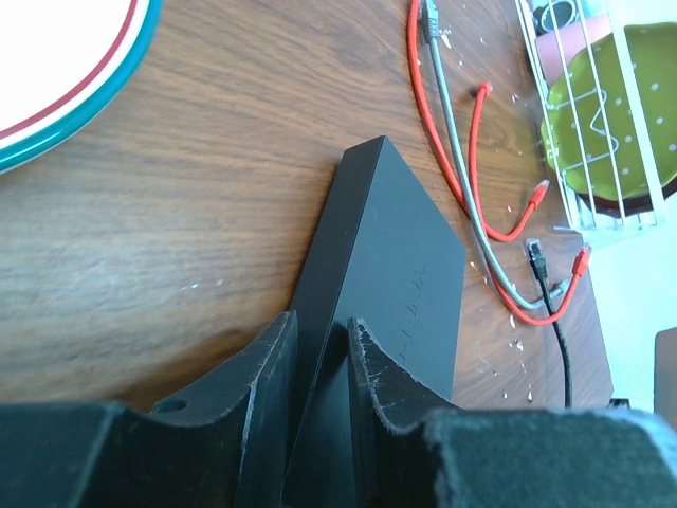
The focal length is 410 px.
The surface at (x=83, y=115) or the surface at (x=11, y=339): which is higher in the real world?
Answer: the surface at (x=83, y=115)
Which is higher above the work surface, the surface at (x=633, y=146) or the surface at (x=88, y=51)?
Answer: the surface at (x=633, y=146)
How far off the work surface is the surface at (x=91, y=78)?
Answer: 2.3 centimetres
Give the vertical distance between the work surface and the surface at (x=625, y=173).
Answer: 9.2 centimetres
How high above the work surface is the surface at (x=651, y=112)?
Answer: 12.8 centimetres
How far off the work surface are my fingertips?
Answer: 2.6 centimetres
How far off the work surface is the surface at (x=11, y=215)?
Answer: 0.0 centimetres
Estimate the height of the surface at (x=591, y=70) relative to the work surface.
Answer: 8.1 centimetres
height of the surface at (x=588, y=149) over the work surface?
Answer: 6.0 centimetres
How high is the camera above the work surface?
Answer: 13.0 centimetres
